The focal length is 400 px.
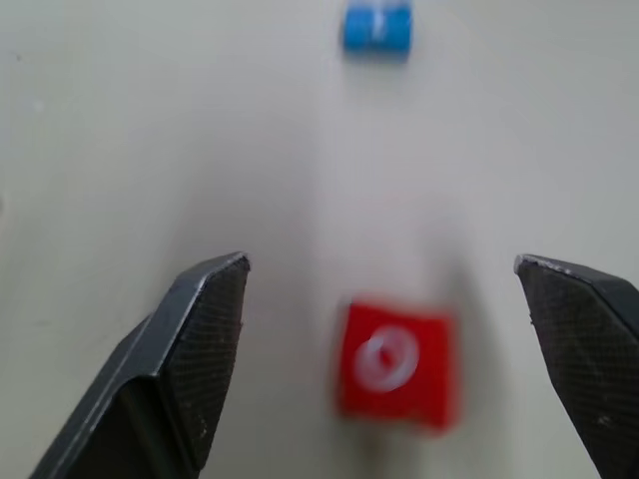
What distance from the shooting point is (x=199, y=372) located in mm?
69

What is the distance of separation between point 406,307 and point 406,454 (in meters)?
0.038

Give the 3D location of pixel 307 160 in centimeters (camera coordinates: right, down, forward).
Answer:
(-0.3, -3.0, 14.9)

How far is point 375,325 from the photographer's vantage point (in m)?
0.106

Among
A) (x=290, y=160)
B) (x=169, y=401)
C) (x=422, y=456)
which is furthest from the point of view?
(x=290, y=160)

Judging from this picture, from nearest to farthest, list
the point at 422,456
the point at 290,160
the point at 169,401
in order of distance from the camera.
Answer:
the point at 169,401 → the point at 422,456 → the point at 290,160

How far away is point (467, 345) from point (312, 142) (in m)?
0.092

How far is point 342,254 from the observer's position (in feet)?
0.416

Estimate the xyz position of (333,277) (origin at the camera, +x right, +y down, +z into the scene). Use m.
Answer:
(0.006, 0.012, 0.122)

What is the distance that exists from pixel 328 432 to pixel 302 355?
0.066 feet

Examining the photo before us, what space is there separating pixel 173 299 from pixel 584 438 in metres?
0.078

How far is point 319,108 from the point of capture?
6.35 inches

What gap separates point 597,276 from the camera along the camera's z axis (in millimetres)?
74

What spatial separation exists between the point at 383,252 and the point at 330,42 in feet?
0.353

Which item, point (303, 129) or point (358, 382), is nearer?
point (358, 382)

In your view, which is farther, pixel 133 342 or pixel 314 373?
pixel 314 373

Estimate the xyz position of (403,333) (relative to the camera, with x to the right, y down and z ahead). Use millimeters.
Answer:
(23, 25, 105)

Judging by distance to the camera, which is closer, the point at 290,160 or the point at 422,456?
the point at 422,456

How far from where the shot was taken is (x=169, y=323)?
0.211ft

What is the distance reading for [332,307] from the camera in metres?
0.115

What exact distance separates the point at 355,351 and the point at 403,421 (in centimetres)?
2.0

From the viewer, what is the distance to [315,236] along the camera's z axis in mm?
132

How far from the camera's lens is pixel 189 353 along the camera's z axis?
0.065m
